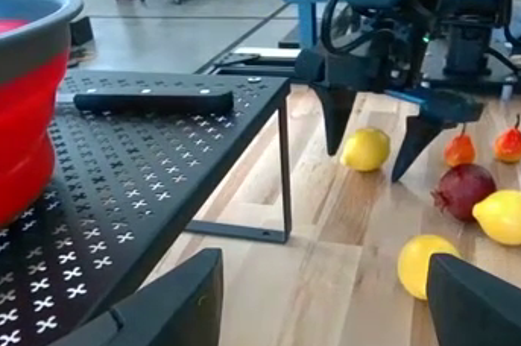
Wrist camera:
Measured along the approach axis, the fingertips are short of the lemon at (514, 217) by 252 millimeters.
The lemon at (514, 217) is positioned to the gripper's right.
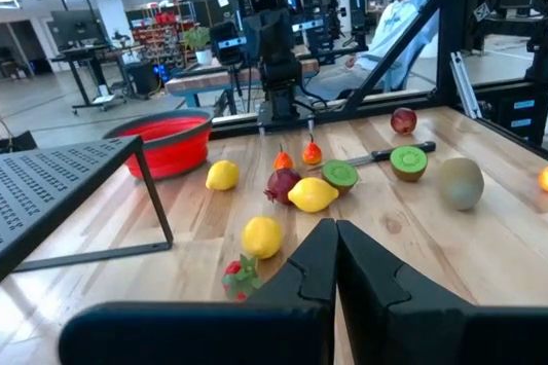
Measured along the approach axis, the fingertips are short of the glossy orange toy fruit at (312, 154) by 434 millimeters.
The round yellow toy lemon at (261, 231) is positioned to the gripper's left.
